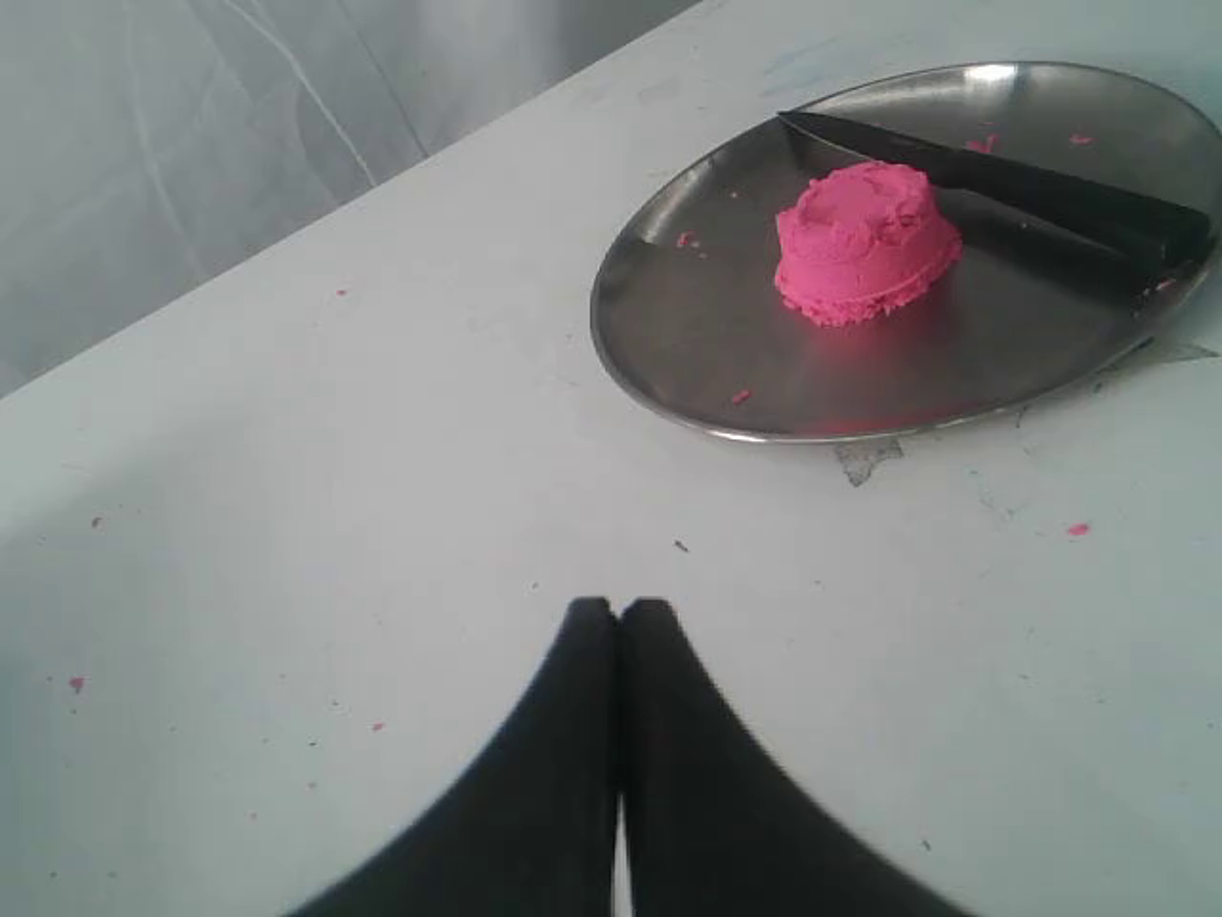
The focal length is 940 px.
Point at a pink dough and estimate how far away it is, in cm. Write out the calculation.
Position in the image: (867, 241)
Endpoints: (774, 279), (937, 209)
Size in the image = √((937 - 774)² + (279 - 209)²) = 177 px
Physical size ≈ 7.0 cm
Depth = focal length · physical size / size in the image = 940 · 7.0 / 177 = 37.2 cm
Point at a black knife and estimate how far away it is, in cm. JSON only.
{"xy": [1012, 186], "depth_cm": 36.8}
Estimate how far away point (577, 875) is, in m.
0.063
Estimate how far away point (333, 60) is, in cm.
76.1
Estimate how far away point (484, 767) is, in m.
0.078
